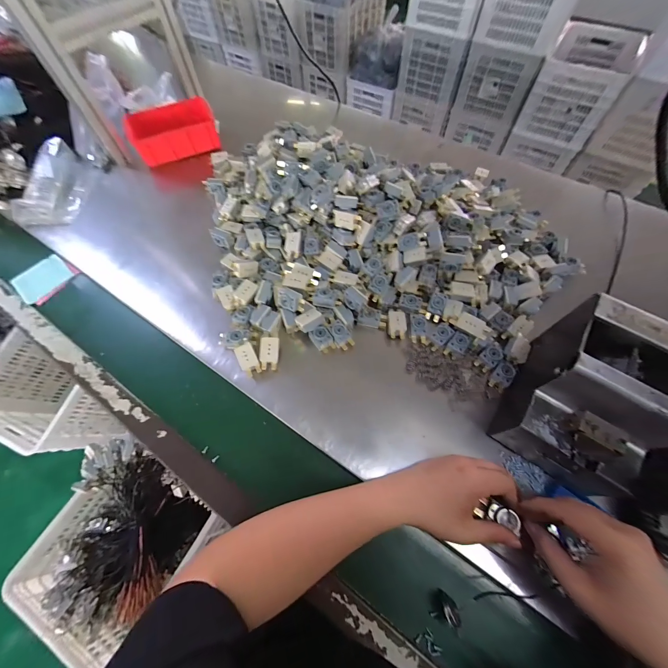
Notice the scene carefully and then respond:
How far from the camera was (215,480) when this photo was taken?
0.396 m

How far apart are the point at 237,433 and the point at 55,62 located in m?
0.787

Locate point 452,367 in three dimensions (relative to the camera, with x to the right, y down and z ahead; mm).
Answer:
(185, 53, 444)

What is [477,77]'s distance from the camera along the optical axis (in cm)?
156.7

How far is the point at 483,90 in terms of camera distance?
1.579 m

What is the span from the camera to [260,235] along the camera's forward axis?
1.729 feet

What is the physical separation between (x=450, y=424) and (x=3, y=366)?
1.480 m

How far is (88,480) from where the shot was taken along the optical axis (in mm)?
754

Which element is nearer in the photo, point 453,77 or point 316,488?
point 316,488

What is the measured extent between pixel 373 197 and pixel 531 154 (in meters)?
1.773

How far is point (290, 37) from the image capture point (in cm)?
206.1

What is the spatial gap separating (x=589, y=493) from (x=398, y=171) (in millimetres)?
567

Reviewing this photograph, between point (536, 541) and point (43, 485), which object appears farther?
point (43, 485)

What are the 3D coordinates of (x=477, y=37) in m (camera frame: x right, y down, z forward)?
(0.735, -1.517, 1.461)

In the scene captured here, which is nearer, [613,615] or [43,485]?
[613,615]

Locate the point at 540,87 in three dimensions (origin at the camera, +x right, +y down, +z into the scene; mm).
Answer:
(1054, -1259, 1460)

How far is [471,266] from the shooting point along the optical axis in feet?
1.640

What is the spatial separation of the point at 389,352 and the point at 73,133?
89.6 centimetres

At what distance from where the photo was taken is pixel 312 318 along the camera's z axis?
0.447 meters

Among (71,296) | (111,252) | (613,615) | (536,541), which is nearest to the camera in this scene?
(613,615)

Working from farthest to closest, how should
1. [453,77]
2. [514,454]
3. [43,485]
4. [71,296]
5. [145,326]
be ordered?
[453,77] → [43,485] → [71,296] → [145,326] → [514,454]

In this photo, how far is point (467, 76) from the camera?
1.600 metres

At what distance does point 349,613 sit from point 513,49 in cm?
219.7
